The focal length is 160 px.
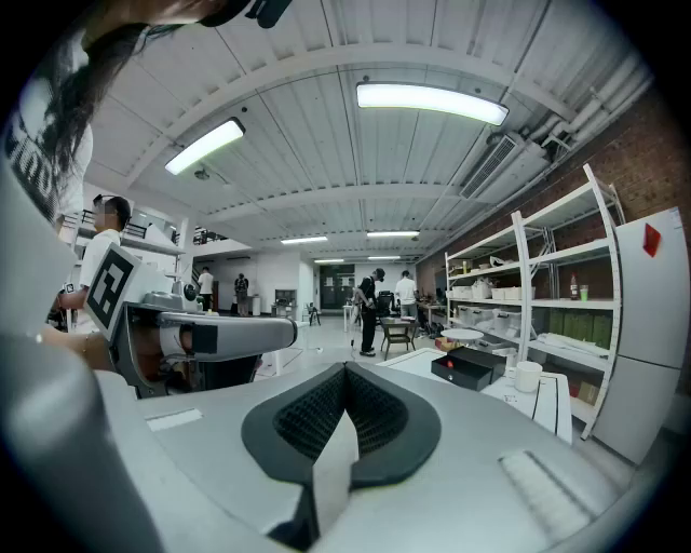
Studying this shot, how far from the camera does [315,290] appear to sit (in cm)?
612.3

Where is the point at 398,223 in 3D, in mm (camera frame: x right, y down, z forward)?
(1382, -1522, 3935)

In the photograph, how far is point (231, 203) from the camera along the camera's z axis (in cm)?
273.8

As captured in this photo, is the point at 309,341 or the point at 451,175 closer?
the point at 451,175

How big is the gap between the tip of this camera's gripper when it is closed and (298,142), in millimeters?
2347

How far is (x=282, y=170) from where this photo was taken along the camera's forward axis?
6.692ft

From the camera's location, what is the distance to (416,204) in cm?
300.5

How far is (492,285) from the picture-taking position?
6.492 ft

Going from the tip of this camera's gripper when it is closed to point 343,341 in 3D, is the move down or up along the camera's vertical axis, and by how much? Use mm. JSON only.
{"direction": "down", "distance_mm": 1354}

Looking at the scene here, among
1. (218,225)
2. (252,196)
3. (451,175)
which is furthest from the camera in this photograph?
(218,225)

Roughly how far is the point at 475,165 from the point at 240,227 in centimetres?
515.2

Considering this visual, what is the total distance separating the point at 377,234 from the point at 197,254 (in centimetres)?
672.1

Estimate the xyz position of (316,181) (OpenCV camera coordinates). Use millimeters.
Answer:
(-455, -1628, 2383)

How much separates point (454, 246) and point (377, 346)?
3332 millimetres

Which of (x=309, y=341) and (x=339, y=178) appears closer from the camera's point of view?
(x=339, y=178)

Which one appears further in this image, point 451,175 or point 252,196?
point 252,196

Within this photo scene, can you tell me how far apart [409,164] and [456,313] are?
282.4cm

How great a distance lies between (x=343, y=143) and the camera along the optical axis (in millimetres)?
1629

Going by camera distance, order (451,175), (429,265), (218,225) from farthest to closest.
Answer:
(429,265) → (218,225) → (451,175)

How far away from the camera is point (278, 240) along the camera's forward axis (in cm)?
493.0

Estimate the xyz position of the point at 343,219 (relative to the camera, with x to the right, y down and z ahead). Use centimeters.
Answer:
(-2.7, -152.3, 382.0)

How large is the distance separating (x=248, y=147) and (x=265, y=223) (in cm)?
238.5

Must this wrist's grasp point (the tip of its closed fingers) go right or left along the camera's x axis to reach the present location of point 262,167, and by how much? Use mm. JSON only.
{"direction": "left", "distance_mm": 1180}

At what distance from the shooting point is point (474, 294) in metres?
2.248

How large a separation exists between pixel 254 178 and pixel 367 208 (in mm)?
2240

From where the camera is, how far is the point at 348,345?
350.7 cm

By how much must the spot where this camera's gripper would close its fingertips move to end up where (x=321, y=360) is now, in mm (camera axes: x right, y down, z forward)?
(-401, 1284, 2533)
